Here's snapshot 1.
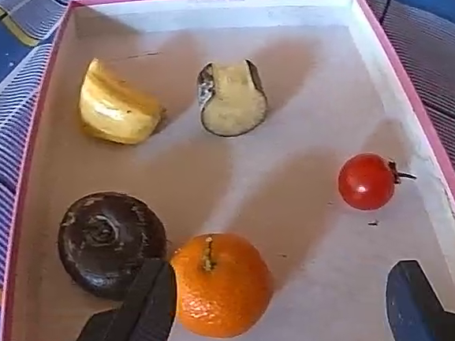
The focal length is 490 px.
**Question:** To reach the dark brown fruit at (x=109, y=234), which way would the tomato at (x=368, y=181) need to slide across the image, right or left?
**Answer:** left

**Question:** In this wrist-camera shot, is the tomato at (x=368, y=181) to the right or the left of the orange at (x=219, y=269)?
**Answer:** right

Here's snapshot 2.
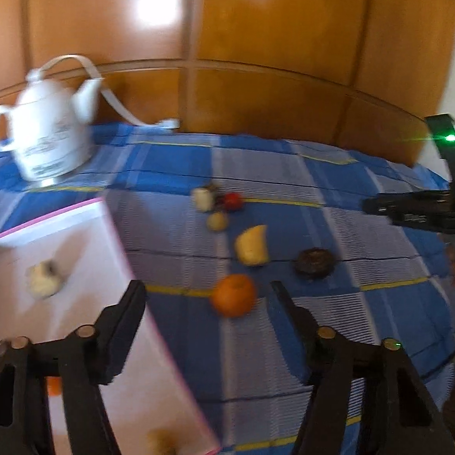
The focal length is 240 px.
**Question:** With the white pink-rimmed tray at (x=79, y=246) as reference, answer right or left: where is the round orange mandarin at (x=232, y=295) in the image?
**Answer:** right

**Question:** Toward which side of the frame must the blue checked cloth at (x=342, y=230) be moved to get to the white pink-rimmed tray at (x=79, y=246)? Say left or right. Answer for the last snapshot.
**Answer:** left

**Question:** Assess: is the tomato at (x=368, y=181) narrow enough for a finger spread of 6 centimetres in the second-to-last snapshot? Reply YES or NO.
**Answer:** YES

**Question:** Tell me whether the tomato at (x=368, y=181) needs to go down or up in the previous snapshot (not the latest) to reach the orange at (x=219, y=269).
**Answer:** down

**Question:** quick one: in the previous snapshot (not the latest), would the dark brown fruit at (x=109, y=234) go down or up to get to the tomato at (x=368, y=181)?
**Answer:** up

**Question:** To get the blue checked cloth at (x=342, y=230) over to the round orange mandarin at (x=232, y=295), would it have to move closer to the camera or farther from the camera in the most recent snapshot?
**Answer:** closer

